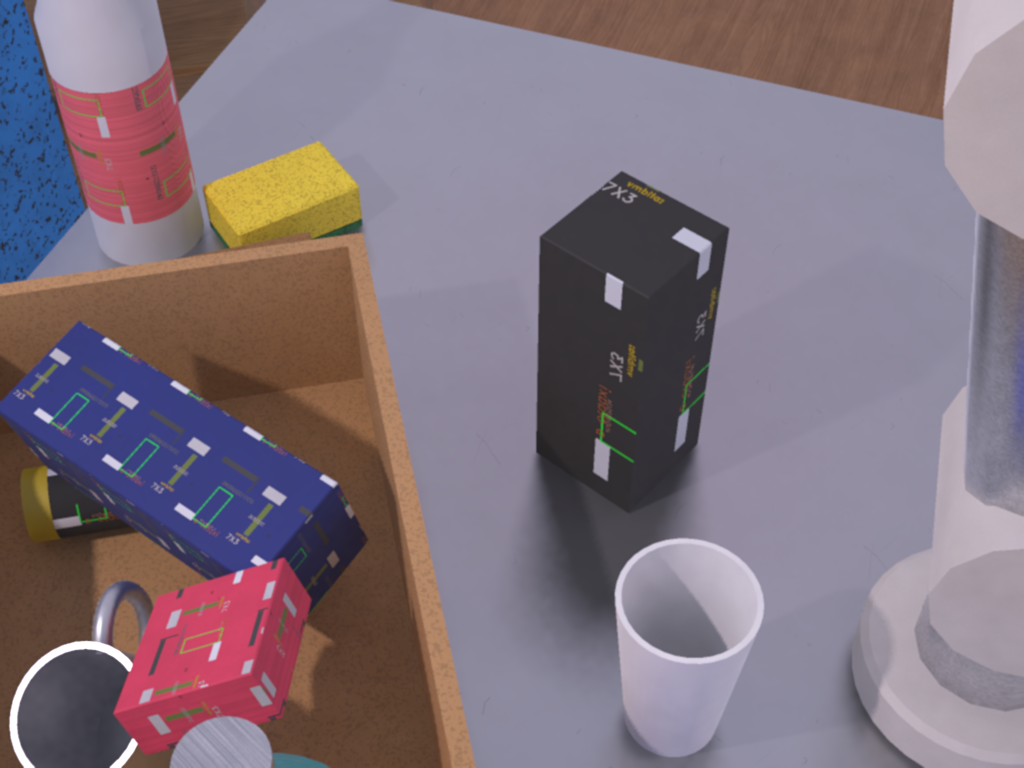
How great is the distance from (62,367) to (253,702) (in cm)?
25.4

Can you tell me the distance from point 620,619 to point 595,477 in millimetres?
191

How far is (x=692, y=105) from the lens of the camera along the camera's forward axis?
1.14 metres

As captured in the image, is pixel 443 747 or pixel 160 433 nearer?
pixel 443 747

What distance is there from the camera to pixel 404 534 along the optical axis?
72.9 centimetres

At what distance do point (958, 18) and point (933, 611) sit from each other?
29.3 cm

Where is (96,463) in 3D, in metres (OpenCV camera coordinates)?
(-0.218, 0.042, 0.755)

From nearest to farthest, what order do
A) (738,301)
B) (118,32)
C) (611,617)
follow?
(611,617) < (118,32) < (738,301)

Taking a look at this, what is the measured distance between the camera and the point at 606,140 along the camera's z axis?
43.87 inches

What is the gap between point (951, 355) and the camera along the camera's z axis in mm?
962

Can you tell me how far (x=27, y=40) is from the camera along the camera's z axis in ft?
4.73

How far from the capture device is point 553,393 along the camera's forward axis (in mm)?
852

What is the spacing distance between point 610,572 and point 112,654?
0.30m

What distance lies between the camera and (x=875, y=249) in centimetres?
103.1

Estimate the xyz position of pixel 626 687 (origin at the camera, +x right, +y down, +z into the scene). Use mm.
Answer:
(59, 156, 739)

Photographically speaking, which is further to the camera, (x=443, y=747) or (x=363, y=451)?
(x=363, y=451)

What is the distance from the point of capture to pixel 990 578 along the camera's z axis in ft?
2.11

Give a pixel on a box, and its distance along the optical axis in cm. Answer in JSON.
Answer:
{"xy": [180, 466], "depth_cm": 74.7}
